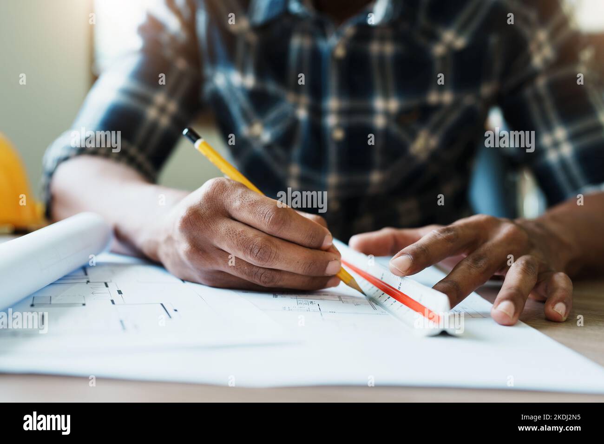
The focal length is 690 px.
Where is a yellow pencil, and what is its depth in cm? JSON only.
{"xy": [246, 182], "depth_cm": 40.9}
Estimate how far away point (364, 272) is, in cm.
40.4
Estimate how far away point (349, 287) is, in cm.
41.4
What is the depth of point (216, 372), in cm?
28.8
